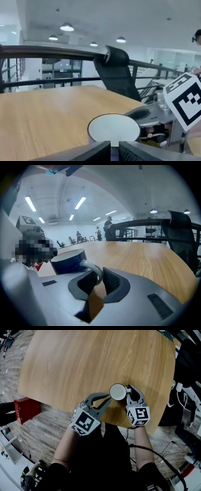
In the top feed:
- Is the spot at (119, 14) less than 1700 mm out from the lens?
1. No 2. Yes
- 1.
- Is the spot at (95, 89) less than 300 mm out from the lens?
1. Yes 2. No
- 2.
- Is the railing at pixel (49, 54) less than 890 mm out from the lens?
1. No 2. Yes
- 2.
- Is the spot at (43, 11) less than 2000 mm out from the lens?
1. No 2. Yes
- 1.
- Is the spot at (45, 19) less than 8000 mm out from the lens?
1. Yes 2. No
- 1.
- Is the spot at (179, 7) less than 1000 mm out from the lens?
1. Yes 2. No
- 2.
